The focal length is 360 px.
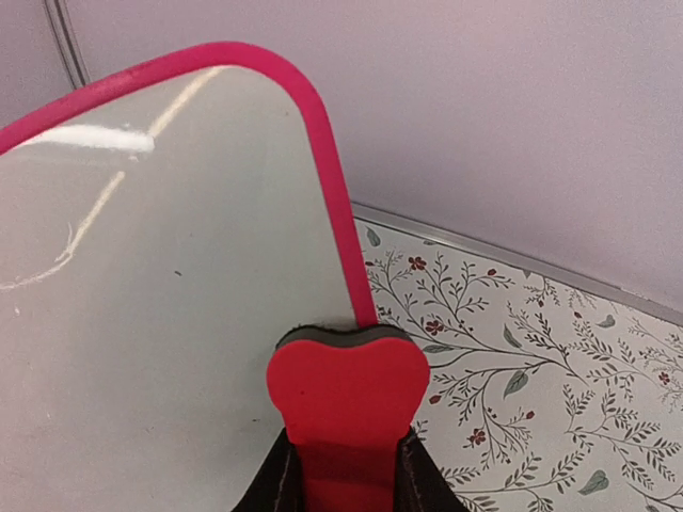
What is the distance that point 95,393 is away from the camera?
8.2 cm

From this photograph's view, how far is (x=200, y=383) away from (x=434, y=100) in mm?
311

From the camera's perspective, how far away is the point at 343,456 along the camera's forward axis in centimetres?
7.9

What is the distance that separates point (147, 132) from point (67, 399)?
0.08 metres

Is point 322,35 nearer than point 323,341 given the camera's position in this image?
No

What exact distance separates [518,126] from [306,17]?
225 millimetres

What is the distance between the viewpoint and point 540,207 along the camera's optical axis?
335 millimetres

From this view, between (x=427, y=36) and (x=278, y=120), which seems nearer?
(x=278, y=120)

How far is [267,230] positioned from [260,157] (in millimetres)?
17

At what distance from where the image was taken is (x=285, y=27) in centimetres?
31.8

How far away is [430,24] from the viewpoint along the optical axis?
26.1cm

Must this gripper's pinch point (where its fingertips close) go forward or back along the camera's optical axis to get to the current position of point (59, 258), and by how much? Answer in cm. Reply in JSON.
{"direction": "back", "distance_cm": 2.3}

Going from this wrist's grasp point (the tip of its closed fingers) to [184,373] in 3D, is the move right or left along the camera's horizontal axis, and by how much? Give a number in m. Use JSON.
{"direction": "left", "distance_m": 0.045}

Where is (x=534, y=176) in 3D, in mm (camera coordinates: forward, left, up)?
(316, -185, 76)

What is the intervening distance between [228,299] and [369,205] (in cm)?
36.8

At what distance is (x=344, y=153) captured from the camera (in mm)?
406

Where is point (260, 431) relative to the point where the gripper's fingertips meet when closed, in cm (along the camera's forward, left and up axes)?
(0.8, 2.7, -0.3)

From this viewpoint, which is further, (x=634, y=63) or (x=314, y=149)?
(x=634, y=63)

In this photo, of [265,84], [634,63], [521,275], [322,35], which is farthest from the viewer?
[521,275]

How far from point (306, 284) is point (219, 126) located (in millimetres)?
43

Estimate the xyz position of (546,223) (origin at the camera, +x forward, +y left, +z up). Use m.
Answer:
(0.343, -0.214, 0.032)

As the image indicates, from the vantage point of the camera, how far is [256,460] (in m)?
0.11

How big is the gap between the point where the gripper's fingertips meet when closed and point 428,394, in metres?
0.20

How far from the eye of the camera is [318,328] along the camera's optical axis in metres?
0.09

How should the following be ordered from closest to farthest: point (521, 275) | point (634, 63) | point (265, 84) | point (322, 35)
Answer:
point (265, 84) → point (634, 63) → point (322, 35) → point (521, 275)

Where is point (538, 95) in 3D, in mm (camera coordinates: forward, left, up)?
(261, -167, 136)

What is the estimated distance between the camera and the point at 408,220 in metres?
0.42
